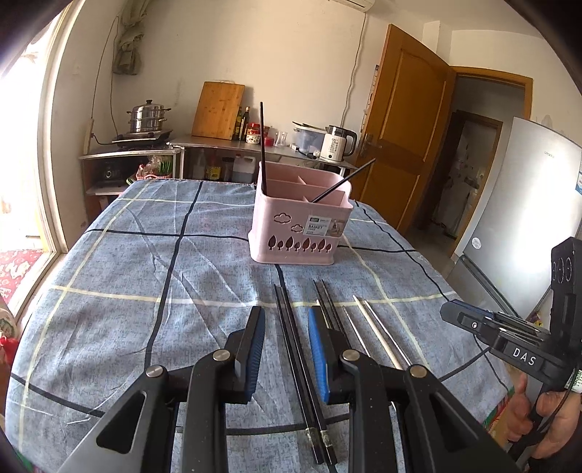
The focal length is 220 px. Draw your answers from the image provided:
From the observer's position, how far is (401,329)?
285 mm

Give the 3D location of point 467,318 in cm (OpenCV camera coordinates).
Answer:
(15.3, 5.5, 14.0)

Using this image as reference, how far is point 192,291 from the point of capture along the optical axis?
0.873ft

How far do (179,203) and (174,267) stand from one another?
0.767 ft

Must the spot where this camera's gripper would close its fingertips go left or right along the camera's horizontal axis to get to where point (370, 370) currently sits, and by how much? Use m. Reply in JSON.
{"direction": "right", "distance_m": 0.029}

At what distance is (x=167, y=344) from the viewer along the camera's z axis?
197mm

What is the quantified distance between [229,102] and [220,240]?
1.421 m

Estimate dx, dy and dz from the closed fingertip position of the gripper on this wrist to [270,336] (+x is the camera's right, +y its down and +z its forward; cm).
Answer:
(-2.0, 5.8, 11.2)

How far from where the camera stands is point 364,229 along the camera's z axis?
546mm

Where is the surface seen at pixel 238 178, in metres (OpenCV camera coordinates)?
(-0.365, -0.562, 1.554)

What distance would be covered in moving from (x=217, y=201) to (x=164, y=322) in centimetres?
35.5

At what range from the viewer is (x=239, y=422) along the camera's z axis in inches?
6.01

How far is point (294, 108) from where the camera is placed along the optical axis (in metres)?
1.445

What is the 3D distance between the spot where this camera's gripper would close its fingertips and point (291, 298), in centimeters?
17.2

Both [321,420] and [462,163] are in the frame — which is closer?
[321,420]

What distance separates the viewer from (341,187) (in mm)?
373

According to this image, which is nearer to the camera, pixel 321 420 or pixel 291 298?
pixel 321 420

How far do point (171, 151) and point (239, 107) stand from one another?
0.671 m

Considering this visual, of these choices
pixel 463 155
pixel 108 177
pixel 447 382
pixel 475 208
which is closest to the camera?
pixel 447 382

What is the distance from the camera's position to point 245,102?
1352 millimetres

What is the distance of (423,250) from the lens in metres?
2.366

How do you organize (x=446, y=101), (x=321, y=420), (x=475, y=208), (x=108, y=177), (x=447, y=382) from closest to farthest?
(x=321, y=420), (x=447, y=382), (x=108, y=177), (x=446, y=101), (x=475, y=208)

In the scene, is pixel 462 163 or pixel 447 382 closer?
pixel 447 382

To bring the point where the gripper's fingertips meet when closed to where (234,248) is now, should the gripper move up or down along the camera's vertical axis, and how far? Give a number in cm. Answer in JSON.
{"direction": "up", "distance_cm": 4.6}

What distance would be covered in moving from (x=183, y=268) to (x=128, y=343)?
0.140m

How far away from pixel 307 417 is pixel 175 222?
1.256 feet

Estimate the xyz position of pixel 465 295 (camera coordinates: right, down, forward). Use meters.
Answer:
(0.831, 0.193, 0.795)
